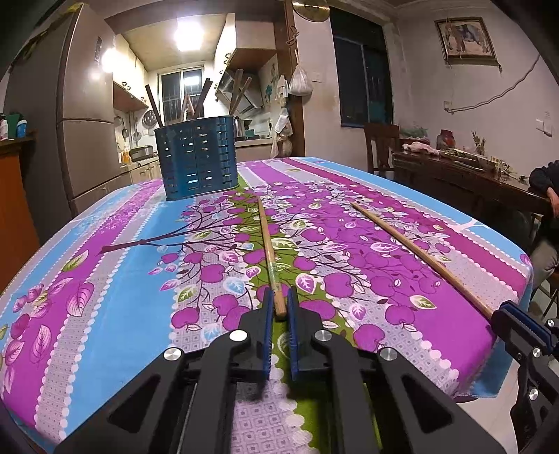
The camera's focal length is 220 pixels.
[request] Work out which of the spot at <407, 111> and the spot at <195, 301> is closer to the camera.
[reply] spot at <195, 301>
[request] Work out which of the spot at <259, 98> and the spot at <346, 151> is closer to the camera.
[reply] spot at <346, 151>
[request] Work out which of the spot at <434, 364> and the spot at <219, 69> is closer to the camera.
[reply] spot at <434, 364>
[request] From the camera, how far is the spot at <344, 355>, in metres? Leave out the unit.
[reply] 0.07
